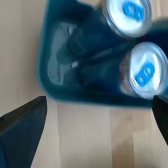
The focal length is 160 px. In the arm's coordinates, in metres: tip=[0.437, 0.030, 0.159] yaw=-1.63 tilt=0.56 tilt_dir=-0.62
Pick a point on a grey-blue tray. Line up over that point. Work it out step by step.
Grey-blue tray: at (58, 63)
Spot straight below the gripper: (72, 100)
Offset right in the picture: about -0.008 m
Offset up in the picture: about 0.058 m
Picture right, in the arm's axes = (cos(yaw), sin(yaw)) = (cos(-1.63), sin(-1.63)) = (-0.059, -0.998)
Picture up, in the arm's axes = (-sin(yaw), cos(yaw)) = (0.998, -0.059)
Move = offset right * picture right + offset up * picture up = -0.008 * (-0.059, -0.998) + 0.058 * (0.998, -0.059) = (0.058, 0.005) m
Target = tip + move = (0.437, 0.030) + (0.058, 0.005) = (0.495, 0.035) m
Length of the move = sqrt(0.058^2 + 0.005^2) = 0.058 m
Lined up already (within 0.02 m)? 0.058 >= 0.02, so no
